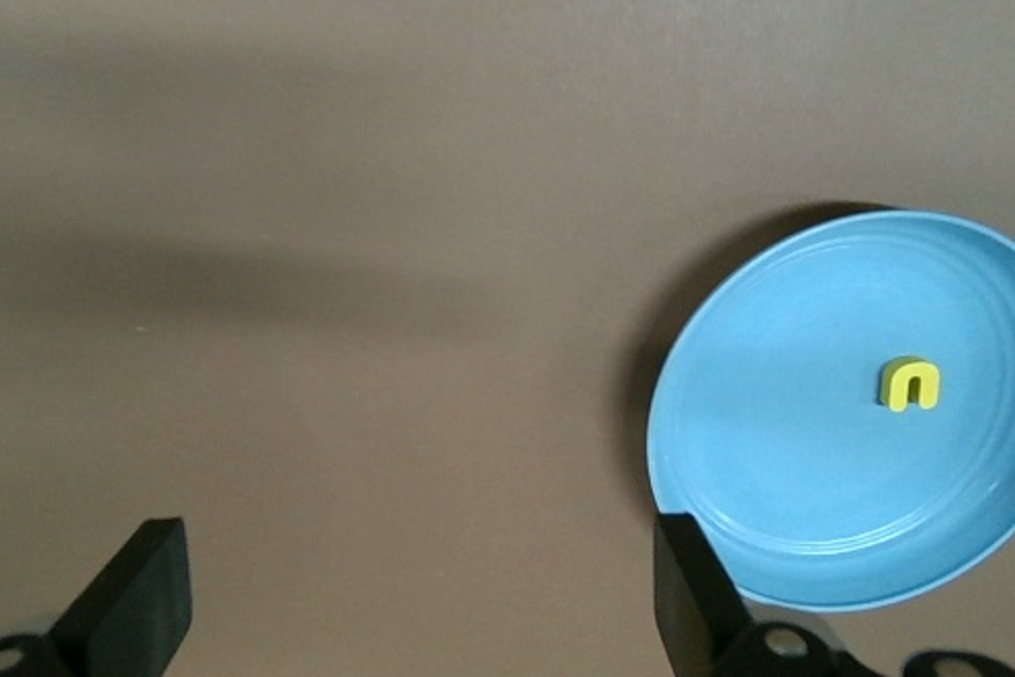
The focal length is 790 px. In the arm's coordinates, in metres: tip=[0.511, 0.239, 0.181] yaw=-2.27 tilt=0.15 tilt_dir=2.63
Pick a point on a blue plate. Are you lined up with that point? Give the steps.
Blue plate: pixel (835, 502)
Spot straight below the gripper: (432, 267)
Gap right in the picture ≈ 0.190 m
Gap up in the picture ≈ -0.123 m
Picture right, in the arm's axes = (cos(yaw), sin(yaw)) = (cos(-2.27), sin(-2.27)) = (-0.644, -0.765)
Picture up, in the arm's axes = (-sin(yaw), cos(yaw)) = (0.765, -0.644)
Move = gap right × picture right + gap up × picture up = 0.190 × (-0.644, -0.765) + (-0.123) × (0.765, -0.644) = (-0.216, -0.066) m
Goal = tip + move = (0.511, 0.239) + (-0.216, -0.066) = (0.295, 0.173) m
Length of the move = √((-0.216)² + (-0.066)²) = 0.226 m
Lined up (within 0.02 m)? 0.226 ≥ 0.02, so no
